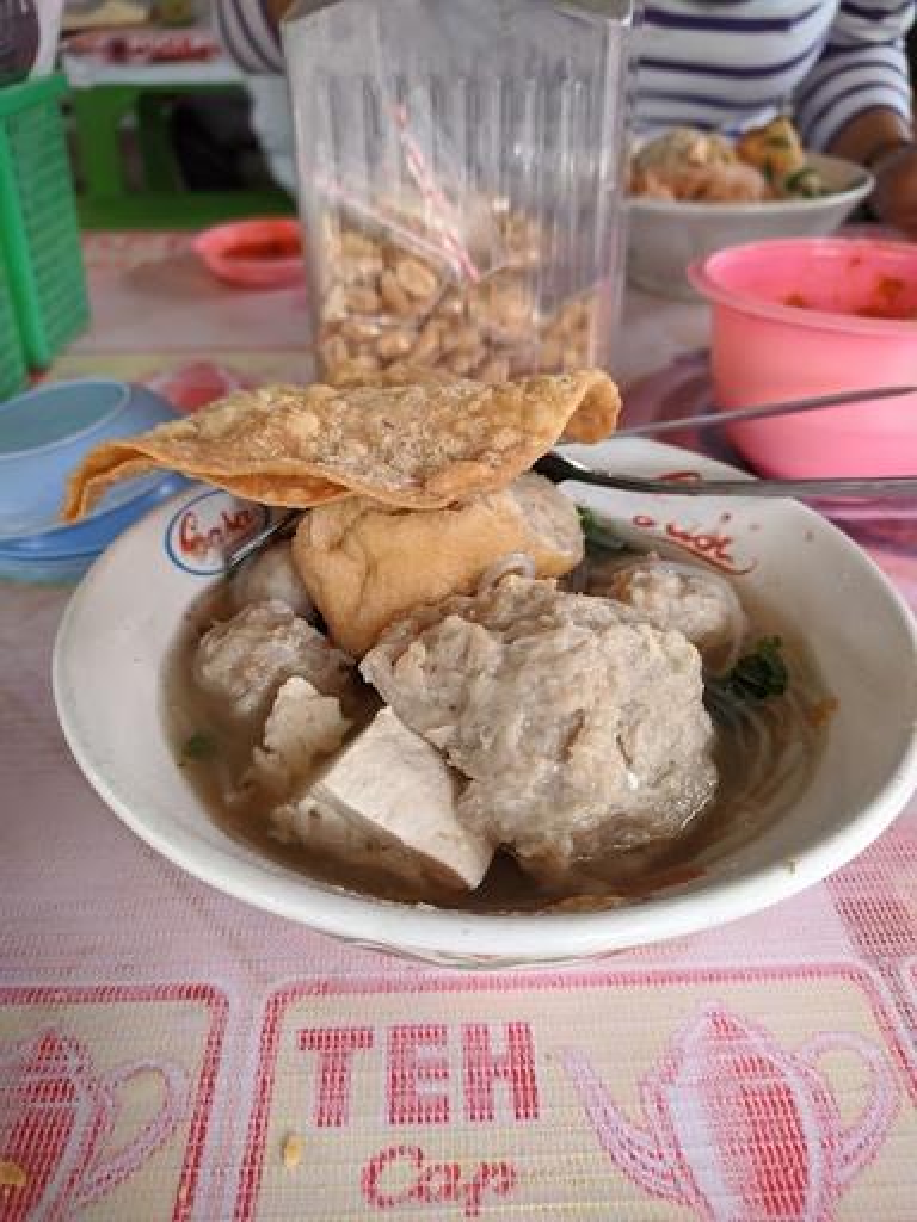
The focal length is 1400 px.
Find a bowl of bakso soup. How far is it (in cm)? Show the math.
Location: (729, 196)
Opposite edges: (629, 223), (858, 165)
Size in the image = √((858 − 629)² + (223 − 165)²) = 236 px
Actual size ≈ 15.9 cm
Depth = focal length × actual size / size in the image = 1400 × 15.9 / 236 = 94.3 cm
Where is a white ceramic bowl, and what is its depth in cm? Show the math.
Location: (731, 225)
Opposite edges: (629, 256), (872, 182)
Size in the image = √((872 − 629)² + (256 − 182)²) = 254 px
Actual size ≈ 16.8 cm
Depth = focal length × actual size / size in the image = 1400 × 16.8 / 254 = 92.6 cm
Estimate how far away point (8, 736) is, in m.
0.578
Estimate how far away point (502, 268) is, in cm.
75.8
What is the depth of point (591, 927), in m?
0.426
